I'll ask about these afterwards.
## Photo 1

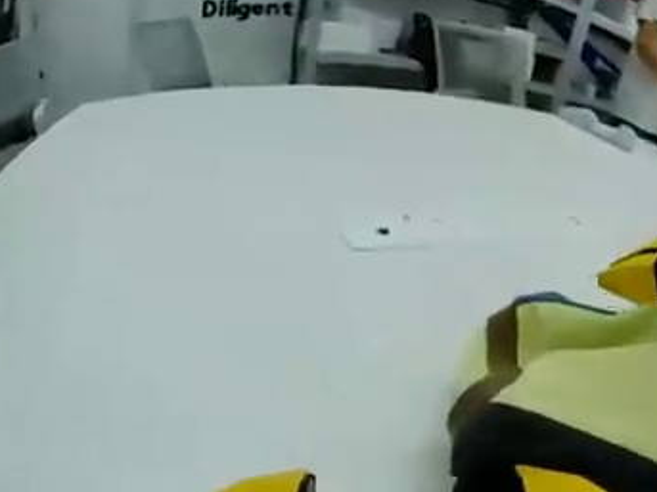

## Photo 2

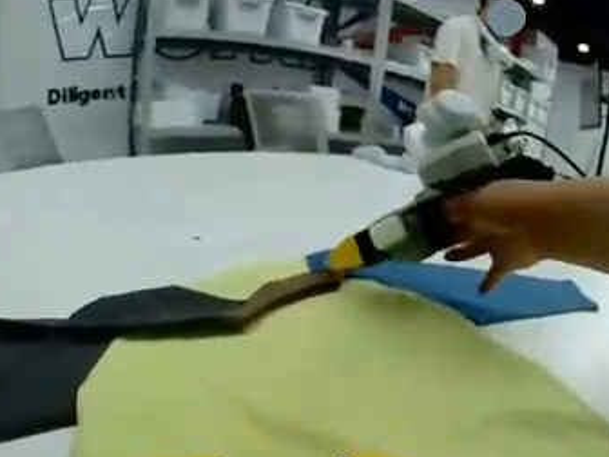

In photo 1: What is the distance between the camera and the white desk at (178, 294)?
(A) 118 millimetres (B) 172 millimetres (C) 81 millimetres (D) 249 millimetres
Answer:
D
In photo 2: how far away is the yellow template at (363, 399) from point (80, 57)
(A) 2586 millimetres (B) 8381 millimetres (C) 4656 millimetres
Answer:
A
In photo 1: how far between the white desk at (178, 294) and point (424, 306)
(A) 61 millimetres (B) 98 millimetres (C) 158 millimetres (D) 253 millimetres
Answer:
C
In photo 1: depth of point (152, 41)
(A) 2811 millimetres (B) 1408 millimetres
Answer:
B
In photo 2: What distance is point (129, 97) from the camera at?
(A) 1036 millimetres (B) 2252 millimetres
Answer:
B
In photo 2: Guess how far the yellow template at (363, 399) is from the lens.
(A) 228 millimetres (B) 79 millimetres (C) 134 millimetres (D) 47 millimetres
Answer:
A
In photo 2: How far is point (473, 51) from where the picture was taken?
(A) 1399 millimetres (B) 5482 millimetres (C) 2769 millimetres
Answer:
A
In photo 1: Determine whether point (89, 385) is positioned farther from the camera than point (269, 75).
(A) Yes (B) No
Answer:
B
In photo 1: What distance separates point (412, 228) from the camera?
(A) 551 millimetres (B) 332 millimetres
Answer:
B
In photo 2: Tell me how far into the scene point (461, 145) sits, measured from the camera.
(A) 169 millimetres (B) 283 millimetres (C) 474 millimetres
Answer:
B
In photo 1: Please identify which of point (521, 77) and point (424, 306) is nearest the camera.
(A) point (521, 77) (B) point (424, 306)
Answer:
B
